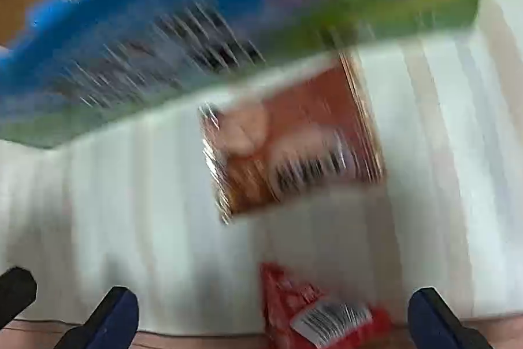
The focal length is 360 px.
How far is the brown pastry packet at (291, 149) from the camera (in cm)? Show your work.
Actual size ≈ 5.3 cm
Edges: (277, 93), (303, 193)
Size in pixels = √((303 - 277)² + (193 - 93)²) = 103 px
Depth = focal length × actual size / size in pixels = 360 × 5.3 / 103 = 18.5 cm
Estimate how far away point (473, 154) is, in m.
0.143
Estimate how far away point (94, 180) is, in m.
0.225
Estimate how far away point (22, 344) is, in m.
0.247
